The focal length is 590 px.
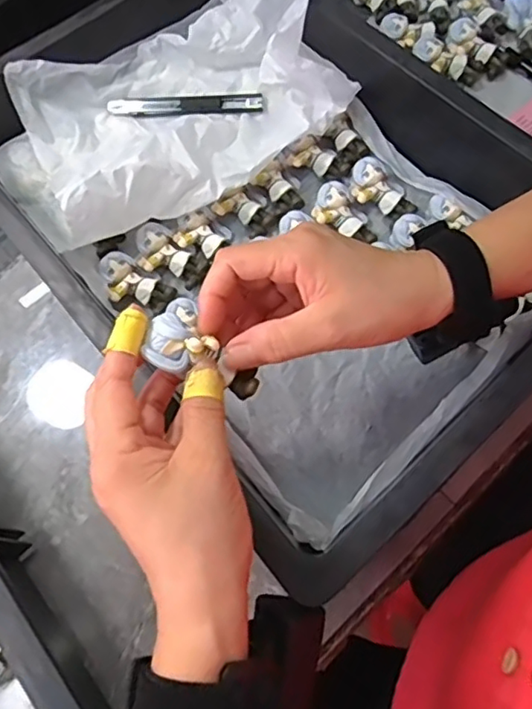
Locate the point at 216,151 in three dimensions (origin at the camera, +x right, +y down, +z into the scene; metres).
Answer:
(-0.040, -0.166, 0.464)

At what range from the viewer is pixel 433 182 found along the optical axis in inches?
17.51

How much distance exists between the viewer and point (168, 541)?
25.2cm

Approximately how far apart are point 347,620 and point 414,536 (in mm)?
67

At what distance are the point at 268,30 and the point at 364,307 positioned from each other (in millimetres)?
312

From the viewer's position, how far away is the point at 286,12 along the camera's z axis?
451 mm

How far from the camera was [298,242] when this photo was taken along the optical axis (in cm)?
28.6

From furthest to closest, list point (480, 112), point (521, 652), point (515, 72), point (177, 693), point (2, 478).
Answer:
point (515, 72) → point (2, 478) → point (480, 112) → point (521, 652) → point (177, 693)

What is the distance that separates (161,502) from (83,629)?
18.7 cm

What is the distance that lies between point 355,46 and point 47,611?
448mm

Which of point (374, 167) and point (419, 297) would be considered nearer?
point (419, 297)

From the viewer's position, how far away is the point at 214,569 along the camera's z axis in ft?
0.824

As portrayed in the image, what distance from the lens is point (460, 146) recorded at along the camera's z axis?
434 millimetres

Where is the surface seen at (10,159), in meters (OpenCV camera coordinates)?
(-0.208, -0.160, 0.474)

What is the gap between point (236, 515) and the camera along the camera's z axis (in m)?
0.264

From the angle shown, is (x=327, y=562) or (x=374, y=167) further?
(x=374, y=167)

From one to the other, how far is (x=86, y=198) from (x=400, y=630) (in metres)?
0.655

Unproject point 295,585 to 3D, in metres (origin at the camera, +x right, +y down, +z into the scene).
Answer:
(0.015, 0.114, 0.306)

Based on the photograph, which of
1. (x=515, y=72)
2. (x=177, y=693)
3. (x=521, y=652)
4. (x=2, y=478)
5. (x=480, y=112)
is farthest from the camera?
(x=515, y=72)

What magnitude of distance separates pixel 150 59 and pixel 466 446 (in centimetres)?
41.1

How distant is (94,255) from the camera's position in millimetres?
463

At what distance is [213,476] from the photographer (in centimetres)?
26.4

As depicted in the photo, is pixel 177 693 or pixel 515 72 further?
pixel 515 72
